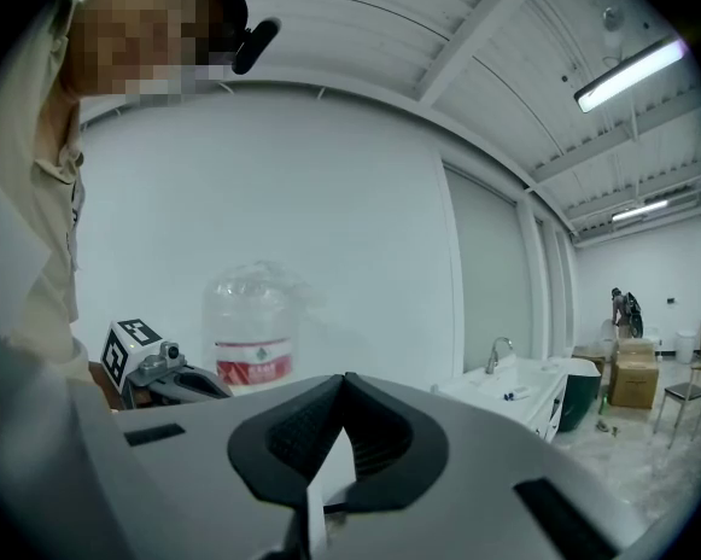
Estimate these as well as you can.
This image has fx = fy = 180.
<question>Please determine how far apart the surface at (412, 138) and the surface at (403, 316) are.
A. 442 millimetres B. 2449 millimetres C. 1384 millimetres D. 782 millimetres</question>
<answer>C</answer>
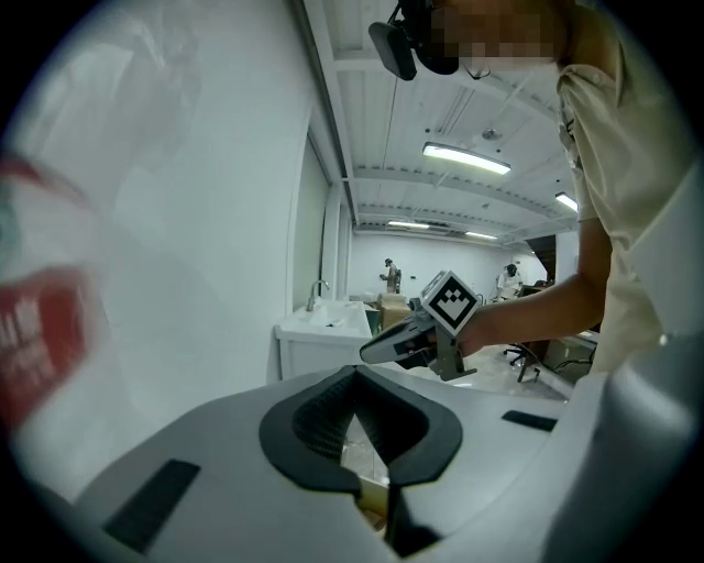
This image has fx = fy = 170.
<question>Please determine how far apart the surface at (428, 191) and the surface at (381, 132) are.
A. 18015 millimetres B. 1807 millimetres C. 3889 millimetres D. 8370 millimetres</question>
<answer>B</answer>
